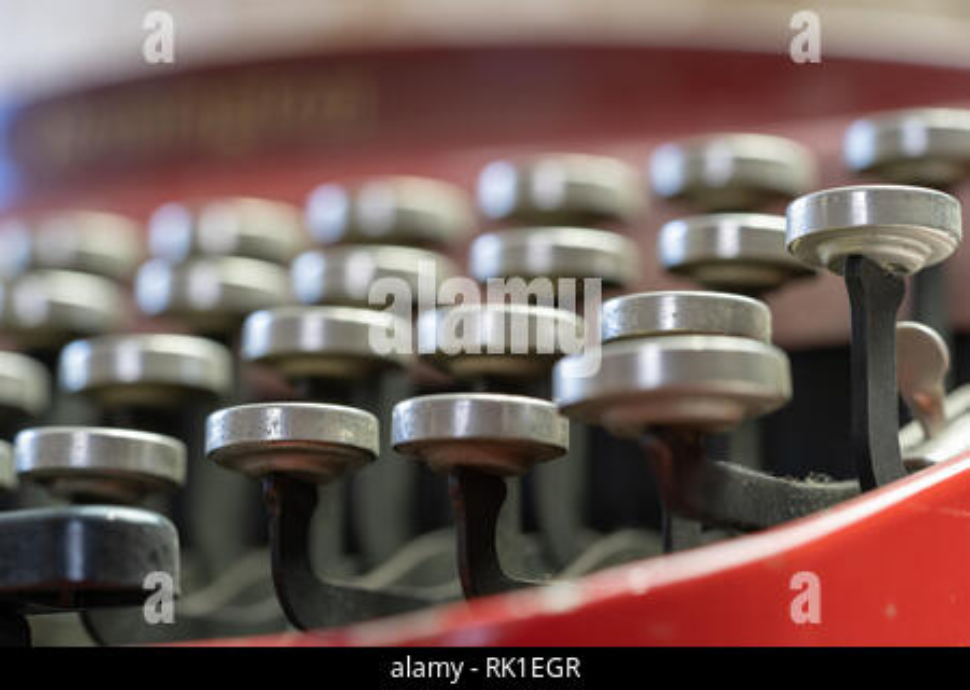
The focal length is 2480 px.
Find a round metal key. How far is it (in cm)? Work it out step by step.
Pixel: (673, 382)
Edge pixels: (555, 389), (790, 378)
Size in the image = √((790 - 555)² + (389 - 378)²) = 235 px
Actual size ≈ 1.9 cm
Depth = focal length × actual size / size in the image = 2480 × 1.9 / 235 = 20.1 cm
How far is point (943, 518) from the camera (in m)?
0.207
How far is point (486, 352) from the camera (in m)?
0.261
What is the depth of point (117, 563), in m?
0.216
